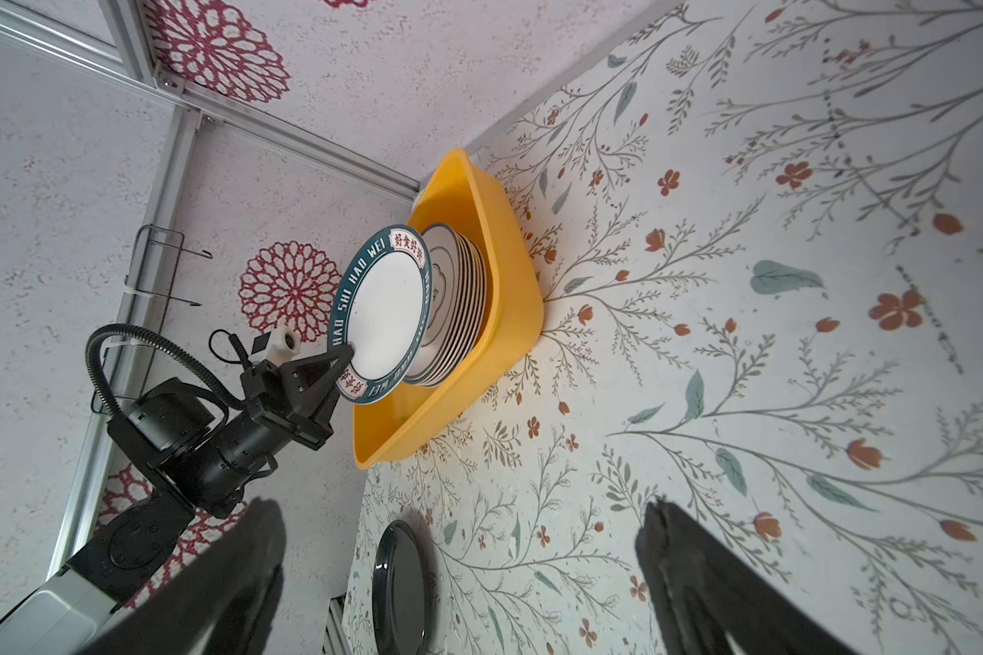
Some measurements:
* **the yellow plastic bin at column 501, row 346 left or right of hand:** Right
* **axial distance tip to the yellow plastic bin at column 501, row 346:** 20.5cm
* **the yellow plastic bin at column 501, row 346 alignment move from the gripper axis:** Right: 2.9cm and down: 7.8cm
